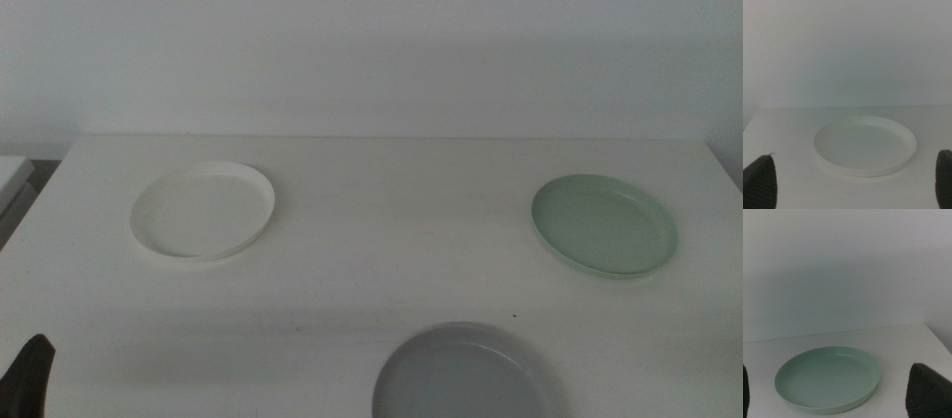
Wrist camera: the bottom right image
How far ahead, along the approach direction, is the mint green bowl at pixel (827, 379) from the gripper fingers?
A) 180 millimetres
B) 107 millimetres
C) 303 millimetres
C

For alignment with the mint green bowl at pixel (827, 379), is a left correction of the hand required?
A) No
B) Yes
A

